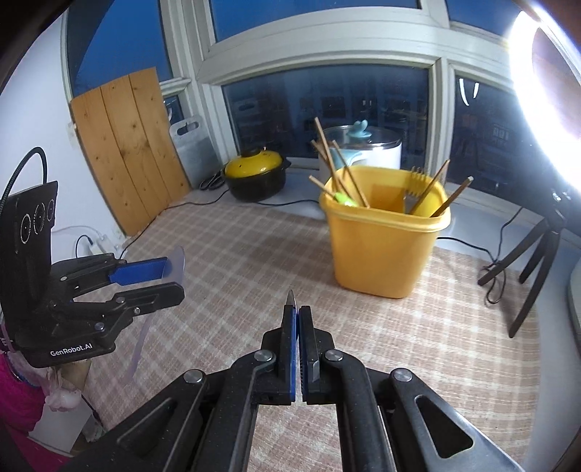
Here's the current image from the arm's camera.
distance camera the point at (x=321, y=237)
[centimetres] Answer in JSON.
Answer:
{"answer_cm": 39.8}
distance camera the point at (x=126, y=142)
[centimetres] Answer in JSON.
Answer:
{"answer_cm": 41.9}
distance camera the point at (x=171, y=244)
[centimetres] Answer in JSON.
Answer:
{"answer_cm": 45.5}
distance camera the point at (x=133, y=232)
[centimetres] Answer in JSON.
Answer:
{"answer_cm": 52.1}
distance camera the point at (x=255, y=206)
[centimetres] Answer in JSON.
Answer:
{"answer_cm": 50.8}
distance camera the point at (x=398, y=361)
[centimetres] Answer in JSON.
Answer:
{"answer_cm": 21.9}
